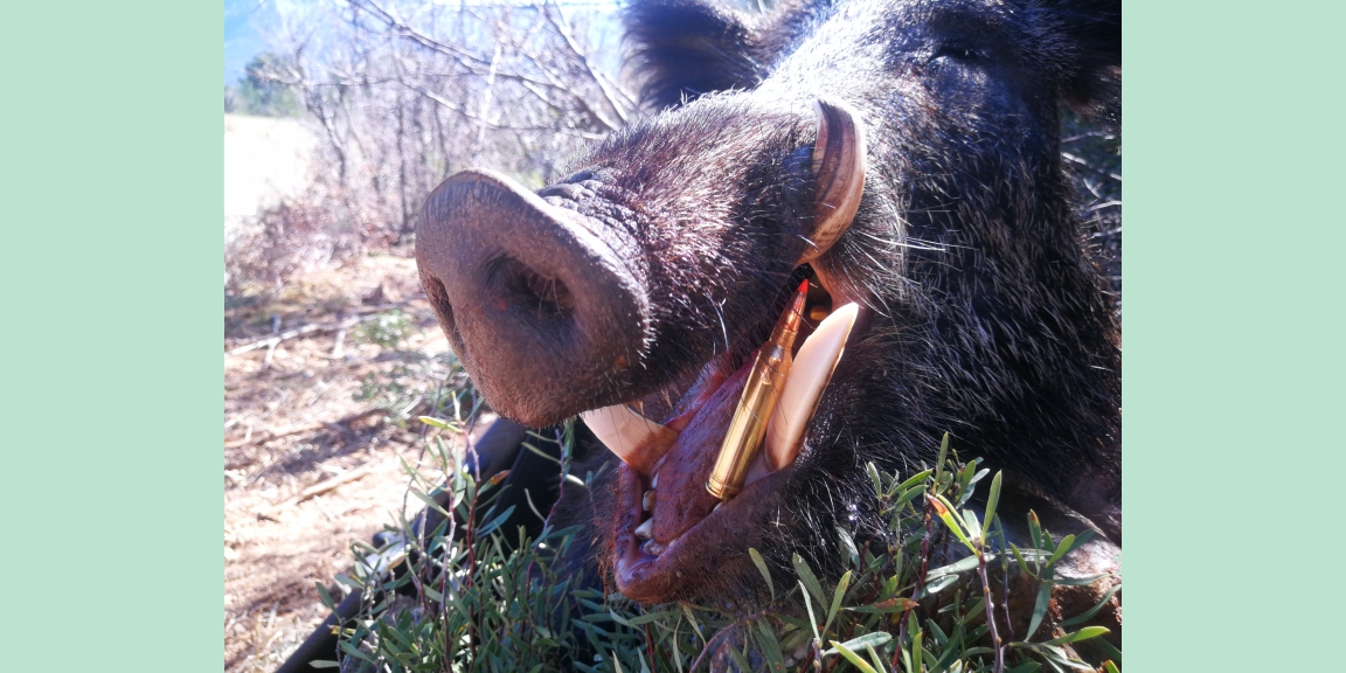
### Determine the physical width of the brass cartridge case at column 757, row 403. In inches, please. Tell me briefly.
Close to 0.5 inches.

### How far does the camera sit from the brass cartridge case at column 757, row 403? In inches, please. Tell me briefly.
Depth: 18.8 inches.

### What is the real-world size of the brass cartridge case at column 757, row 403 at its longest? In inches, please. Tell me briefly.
around 3.2 inches

